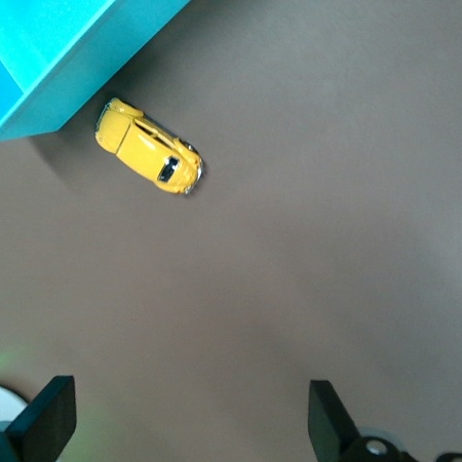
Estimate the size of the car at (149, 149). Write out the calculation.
Real span: about 11.0 cm
Edges: (100, 115), (197, 182)
Span in pixels = sqrt((197 - 100)^2 + (182 - 115)^2) = 118 px
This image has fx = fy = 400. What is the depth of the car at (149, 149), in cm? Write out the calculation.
Distance from the camera = focal length * real span / span in pixels = 400 * 11.0 / 118 = 37.3 cm
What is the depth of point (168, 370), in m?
0.457
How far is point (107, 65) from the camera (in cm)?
34.2
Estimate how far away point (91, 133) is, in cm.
39.8
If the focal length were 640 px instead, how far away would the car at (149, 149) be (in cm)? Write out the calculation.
Distance from the camera = focal length * real span / span in pixels = 640 * 11.0 / 118 = 59.7 cm
